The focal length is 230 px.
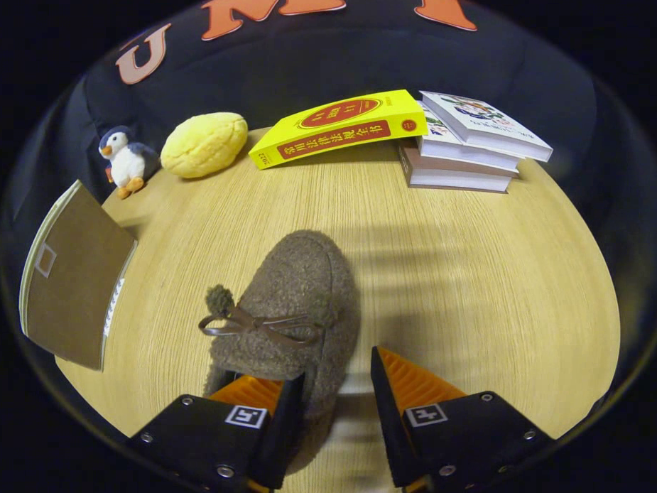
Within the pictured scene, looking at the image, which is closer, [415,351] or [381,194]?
[415,351]

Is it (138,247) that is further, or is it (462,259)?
(138,247)

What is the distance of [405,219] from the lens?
0.239 metres

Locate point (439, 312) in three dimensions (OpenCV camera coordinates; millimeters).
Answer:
(94, 63, 175)

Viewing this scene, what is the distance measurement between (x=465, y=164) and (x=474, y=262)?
15.5 cm

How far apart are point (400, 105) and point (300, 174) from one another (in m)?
0.188

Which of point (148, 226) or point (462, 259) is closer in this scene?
point (462, 259)

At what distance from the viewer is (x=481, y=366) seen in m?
0.137

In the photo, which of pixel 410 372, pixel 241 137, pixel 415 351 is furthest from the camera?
pixel 241 137

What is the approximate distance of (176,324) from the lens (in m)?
0.213

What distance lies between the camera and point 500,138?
0.210 meters

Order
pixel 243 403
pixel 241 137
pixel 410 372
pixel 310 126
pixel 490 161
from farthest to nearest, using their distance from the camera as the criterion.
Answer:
pixel 241 137, pixel 310 126, pixel 490 161, pixel 410 372, pixel 243 403

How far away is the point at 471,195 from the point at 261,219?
270mm

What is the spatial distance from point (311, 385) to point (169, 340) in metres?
0.202

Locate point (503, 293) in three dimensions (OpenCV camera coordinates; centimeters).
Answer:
(16.6, 4.9, 17.1)

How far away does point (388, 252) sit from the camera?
218 millimetres

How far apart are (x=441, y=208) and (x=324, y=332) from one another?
0.671 ft

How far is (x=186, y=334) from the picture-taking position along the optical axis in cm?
20.4

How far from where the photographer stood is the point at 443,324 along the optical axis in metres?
0.168

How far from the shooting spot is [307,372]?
11.3 cm

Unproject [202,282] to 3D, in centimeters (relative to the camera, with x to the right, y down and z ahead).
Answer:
(-14.7, 4.6, 24.0)

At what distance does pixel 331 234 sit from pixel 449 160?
0.192 meters

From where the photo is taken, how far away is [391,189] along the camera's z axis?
0.271m
